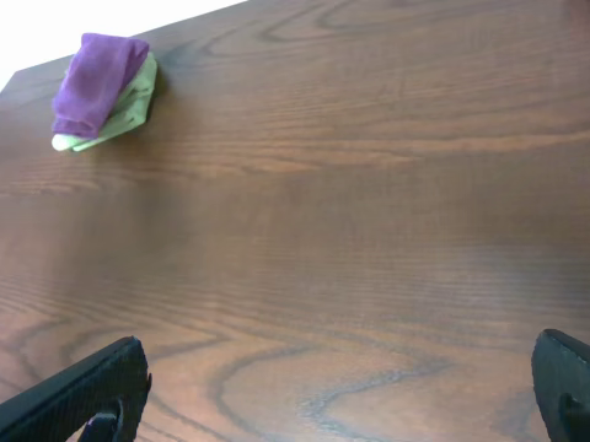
width of the purple cloth located at (108, 59)?
Close to 3.0 inches.
